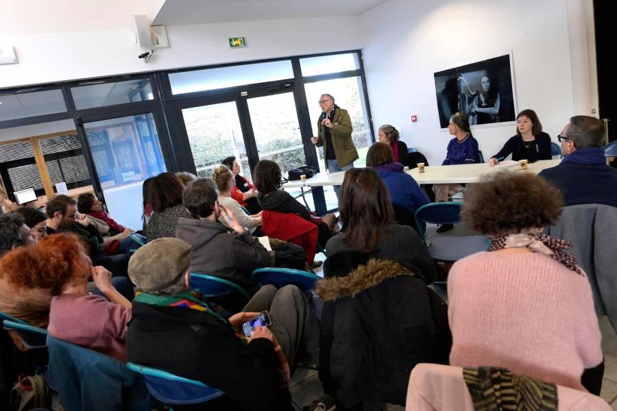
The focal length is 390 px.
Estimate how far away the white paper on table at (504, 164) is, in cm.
329.7
